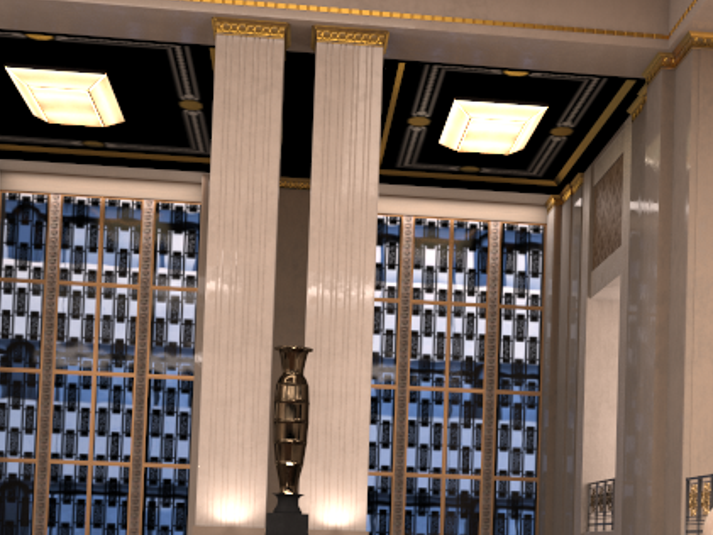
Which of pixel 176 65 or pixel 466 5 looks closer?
pixel 466 5

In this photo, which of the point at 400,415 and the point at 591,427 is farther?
the point at 400,415

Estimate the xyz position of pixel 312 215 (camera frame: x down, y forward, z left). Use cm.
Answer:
(-52, 1584, 45)

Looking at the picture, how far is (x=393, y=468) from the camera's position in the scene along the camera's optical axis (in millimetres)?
22710

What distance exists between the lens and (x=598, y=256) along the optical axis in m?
20.4

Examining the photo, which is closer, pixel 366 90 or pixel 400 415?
pixel 366 90

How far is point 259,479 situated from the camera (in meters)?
15.3

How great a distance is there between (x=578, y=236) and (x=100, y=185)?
7.24 metres

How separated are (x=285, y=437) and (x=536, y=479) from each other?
9.54 meters

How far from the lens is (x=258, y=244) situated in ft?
51.7

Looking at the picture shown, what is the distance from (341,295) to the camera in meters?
15.7

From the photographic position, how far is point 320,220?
15841 mm

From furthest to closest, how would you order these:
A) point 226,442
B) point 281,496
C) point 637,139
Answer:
point 637,139, point 226,442, point 281,496

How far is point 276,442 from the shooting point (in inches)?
553

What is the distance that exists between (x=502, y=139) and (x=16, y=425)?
8476 mm

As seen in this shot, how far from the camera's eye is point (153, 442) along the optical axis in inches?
891

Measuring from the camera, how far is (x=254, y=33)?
16165 millimetres

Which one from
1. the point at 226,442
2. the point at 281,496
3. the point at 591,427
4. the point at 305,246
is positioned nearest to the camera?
the point at 281,496

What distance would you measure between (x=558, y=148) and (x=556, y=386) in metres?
3.76

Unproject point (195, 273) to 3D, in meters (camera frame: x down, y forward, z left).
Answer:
(0.12, 23.12, 2.41)

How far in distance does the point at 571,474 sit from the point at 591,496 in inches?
37.1

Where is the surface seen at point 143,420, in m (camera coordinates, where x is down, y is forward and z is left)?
(2.31, 22.66, 3.18)

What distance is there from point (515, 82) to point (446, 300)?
5802mm
